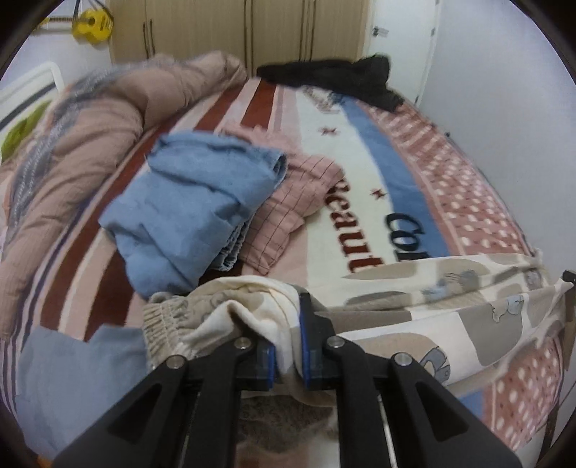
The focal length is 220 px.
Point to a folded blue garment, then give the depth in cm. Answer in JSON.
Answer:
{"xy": [202, 201], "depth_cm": 19.3}

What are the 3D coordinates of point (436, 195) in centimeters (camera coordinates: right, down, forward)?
(28.9, -9.1, 34.9)

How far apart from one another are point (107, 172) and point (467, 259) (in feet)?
2.423

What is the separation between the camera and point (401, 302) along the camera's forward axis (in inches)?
8.26

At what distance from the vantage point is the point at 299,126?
1.571 feet

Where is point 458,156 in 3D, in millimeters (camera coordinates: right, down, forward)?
(522, -261, 479)

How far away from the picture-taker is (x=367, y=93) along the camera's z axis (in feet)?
2.016

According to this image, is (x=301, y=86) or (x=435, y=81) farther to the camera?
(x=435, y=81)

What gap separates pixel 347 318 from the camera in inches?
5.41

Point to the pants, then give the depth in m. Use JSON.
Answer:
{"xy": [413, 306], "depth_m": 0.207}

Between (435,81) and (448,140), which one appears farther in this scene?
(435,81)

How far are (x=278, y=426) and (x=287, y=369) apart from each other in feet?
0.311

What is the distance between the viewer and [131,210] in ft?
0.740

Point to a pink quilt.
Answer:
[90,126]

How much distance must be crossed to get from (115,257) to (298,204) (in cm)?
27.2

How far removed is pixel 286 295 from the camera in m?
0.104

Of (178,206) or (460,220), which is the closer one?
(178,206)

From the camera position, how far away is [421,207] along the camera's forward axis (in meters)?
0.326

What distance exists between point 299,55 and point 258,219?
180.5cm

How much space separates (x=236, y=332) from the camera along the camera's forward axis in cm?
9.5
